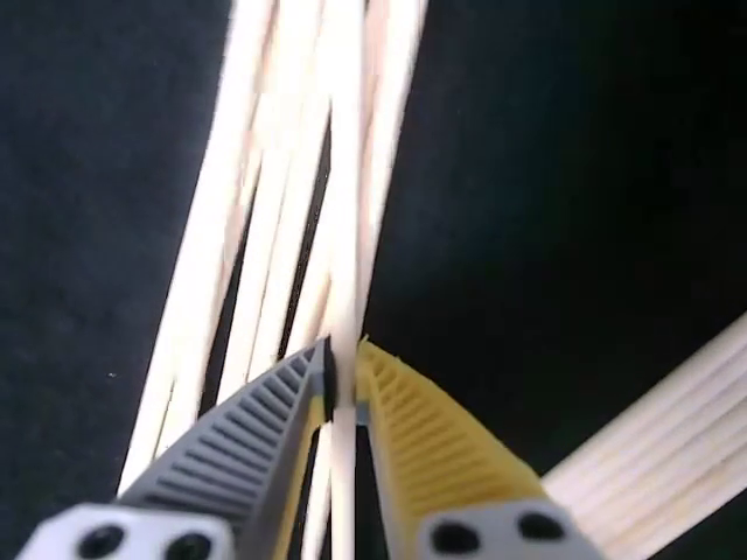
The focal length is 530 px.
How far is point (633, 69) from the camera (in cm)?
10.2
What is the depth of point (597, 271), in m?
0.115
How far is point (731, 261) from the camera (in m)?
0.115
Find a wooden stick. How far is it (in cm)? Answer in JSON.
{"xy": [199, 282], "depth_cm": 11.5}
